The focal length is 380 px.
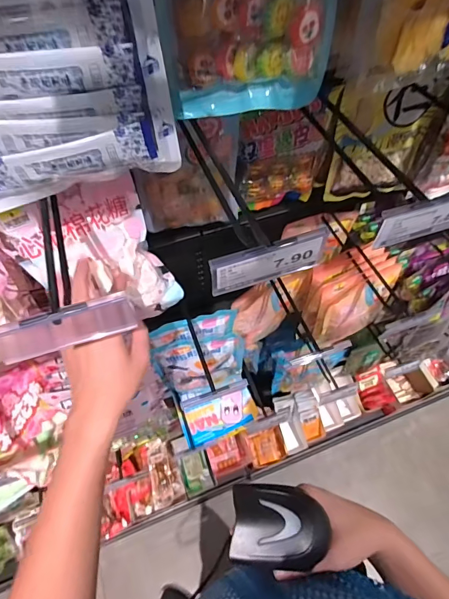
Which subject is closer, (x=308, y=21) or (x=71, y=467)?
(x=308, y=21)

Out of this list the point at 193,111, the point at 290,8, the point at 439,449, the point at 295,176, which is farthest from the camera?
the point at 439,449

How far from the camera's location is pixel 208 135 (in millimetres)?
512

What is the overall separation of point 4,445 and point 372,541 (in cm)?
54.9

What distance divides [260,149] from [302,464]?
1183 millimetres

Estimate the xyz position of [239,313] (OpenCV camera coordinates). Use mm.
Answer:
(29, 25, 695)

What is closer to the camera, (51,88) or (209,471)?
(51,88)

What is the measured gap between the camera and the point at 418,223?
335mm

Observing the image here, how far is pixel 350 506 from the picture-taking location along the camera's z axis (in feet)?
1.358

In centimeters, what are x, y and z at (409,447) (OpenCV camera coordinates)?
(67.1, 53.3, 137.3)

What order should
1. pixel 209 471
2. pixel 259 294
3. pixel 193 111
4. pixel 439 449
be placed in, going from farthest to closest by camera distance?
pixel 439 449 > pixel 209 471 > pixel 259 294 > pixel 193 111

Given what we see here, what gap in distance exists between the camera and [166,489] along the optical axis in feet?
3.812

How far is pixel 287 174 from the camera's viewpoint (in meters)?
0.617

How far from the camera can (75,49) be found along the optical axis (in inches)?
9.72

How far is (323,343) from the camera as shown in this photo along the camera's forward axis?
2.798ft

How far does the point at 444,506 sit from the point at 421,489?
0.086 m

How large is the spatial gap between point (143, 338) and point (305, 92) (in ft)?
1.039

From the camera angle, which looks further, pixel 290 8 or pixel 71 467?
pixel 71 467

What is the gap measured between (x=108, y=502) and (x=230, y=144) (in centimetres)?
104.0

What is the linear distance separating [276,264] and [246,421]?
0.624m

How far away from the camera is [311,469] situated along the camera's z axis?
1373mm

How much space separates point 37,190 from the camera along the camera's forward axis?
32.6cm

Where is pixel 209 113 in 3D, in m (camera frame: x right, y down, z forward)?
(-0.015, -0.183, 0.365)
